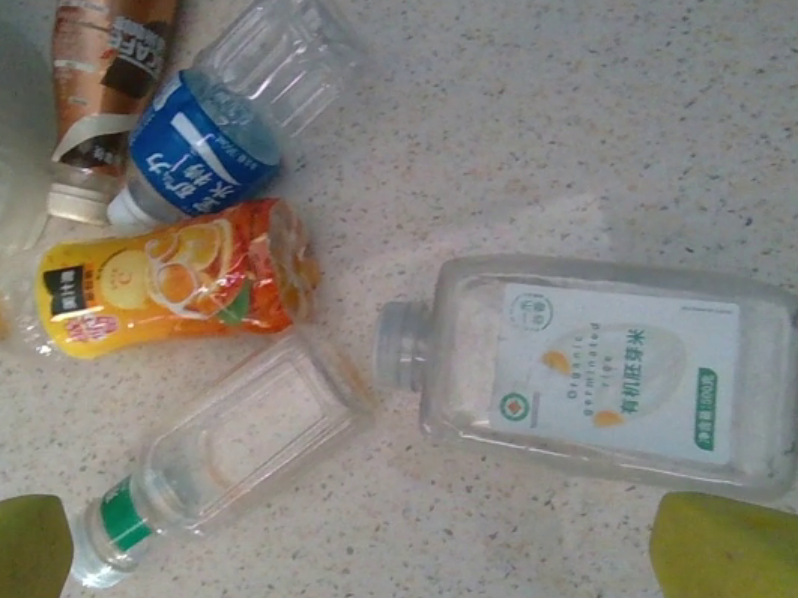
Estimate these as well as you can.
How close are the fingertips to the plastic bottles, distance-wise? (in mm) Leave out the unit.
201
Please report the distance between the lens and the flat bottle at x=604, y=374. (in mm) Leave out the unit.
228
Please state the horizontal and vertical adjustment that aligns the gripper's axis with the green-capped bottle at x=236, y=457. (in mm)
50 to the left / 98 down
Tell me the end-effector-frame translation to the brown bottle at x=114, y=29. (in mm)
127 to the left / 66 up / 273 forward
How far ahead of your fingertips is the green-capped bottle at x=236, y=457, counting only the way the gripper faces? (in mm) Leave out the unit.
129
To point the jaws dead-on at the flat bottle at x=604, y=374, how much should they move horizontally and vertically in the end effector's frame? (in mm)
97 to the right / 53 down
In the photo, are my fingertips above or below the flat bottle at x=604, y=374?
below
